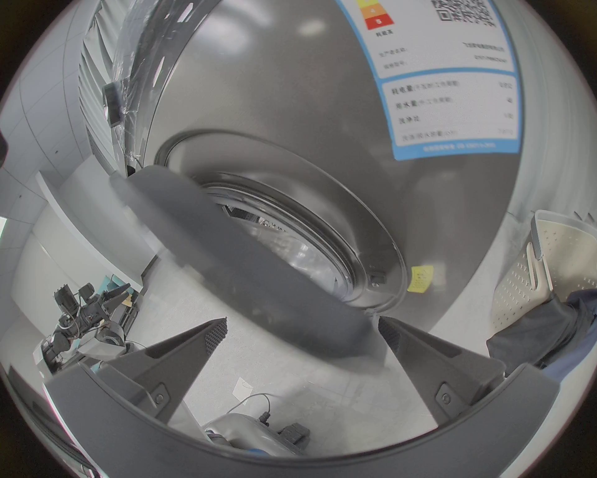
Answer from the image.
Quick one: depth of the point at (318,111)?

Maybe 6.1 cm.

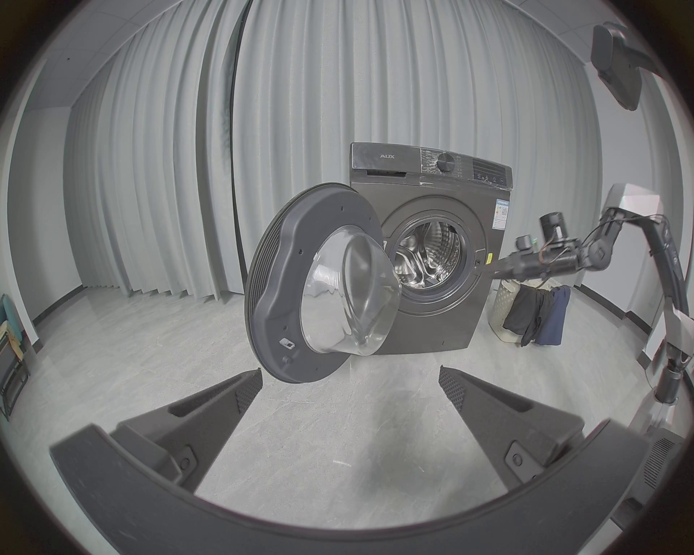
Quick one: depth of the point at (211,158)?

Maybe 86.5 cm.

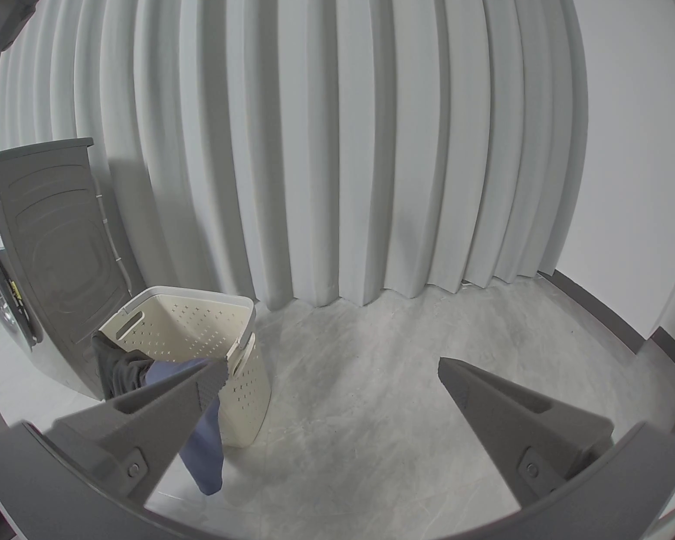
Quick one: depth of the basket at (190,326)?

Maybe 59.7 cm.

